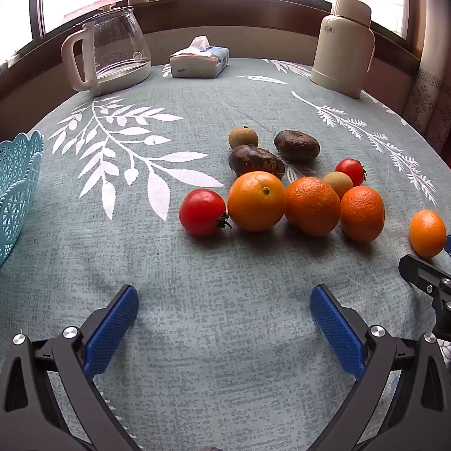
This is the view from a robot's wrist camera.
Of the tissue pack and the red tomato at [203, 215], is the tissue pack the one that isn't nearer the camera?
yes
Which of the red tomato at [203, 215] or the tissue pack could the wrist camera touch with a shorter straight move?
the red tomato
